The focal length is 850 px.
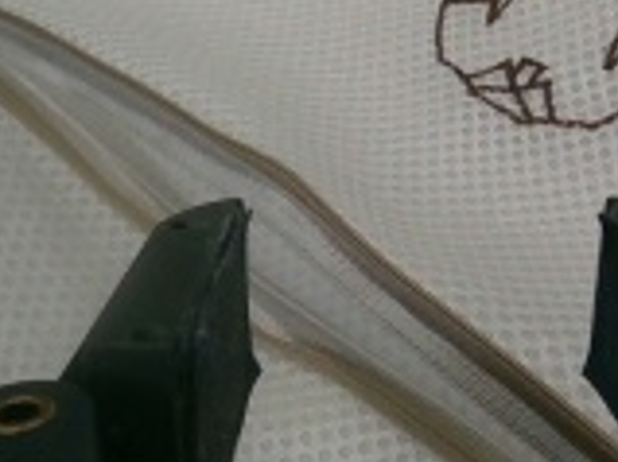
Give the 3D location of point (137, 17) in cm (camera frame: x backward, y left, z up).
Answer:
(-22.1, 4.3, 5.5)

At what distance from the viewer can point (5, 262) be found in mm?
190

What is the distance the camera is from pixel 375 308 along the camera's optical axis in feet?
0.536

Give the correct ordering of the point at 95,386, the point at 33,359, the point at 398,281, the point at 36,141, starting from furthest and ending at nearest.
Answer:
the point at 36,141
the point at 33,359
the point at 398,281
the point at 95,386

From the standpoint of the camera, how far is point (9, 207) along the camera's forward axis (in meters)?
0.195

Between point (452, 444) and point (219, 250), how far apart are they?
0.278 ft

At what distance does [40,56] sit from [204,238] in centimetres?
12.8

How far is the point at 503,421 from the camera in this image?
0.512 ft

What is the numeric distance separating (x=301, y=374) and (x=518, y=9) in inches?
4.19

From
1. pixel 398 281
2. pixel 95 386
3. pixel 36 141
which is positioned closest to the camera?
pixel 95 386

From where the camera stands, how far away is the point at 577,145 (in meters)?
0.186

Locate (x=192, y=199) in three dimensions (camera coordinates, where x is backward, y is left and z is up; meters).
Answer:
(-0.187, 0.025, 0.007)

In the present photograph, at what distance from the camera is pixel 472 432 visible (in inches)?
6.24

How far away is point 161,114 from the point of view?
185 millimetres

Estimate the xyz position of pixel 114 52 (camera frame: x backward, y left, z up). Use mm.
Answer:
(-199, 44, 41)

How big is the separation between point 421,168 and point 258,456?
0.239 ft

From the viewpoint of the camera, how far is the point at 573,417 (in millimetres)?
151

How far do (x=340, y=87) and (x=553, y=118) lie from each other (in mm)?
52

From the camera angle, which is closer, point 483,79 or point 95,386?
point 95,386

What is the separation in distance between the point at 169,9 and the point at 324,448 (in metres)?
0.126

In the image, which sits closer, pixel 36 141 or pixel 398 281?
pixel 398 281

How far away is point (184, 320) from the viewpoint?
78 millimetres

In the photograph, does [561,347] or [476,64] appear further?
[476,64]
